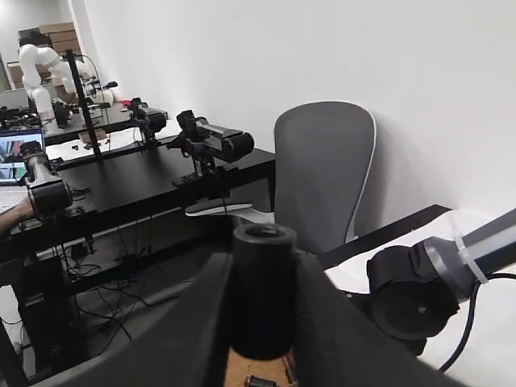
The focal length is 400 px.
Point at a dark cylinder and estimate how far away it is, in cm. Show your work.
Pixel: (264, 262)
Opposite edges: (263, 360), (264, 225)
Apparent size = √((264 - 263)² + (360 - 225)²) = 135 px
Actual size ≈ 3.5 cm
Depth = focal length · actual size / apparent size = 400 · 3.5 / 135 = 10.4 cm
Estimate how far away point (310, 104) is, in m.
1.35
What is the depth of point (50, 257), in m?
1.90
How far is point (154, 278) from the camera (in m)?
2.27
